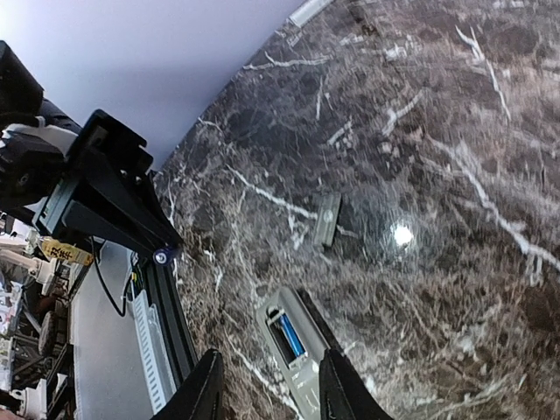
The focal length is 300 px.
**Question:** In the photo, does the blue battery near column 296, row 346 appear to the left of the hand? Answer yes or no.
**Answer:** no

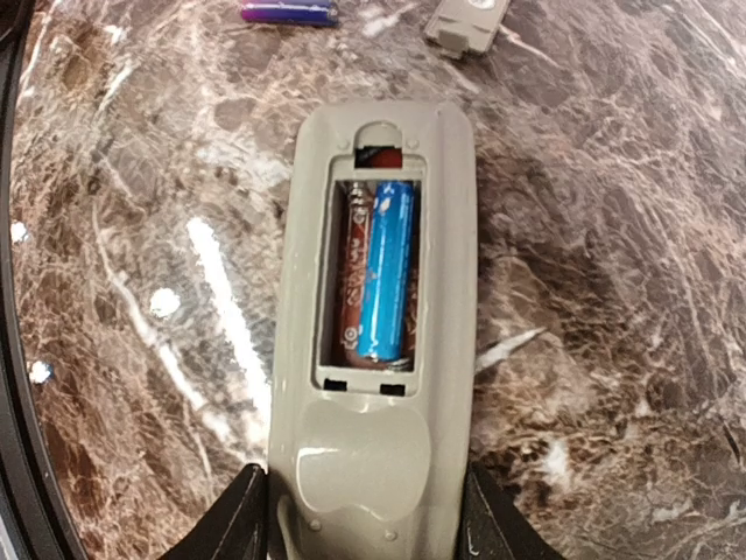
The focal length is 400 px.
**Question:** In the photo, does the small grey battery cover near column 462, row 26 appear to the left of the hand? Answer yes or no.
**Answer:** no

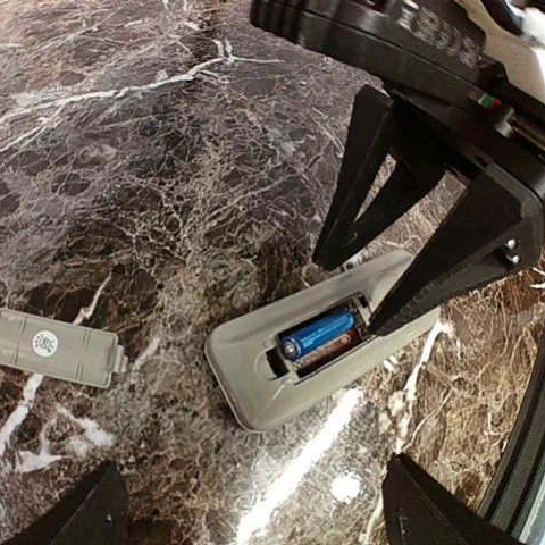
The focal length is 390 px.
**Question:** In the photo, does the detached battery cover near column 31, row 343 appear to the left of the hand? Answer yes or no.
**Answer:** yes

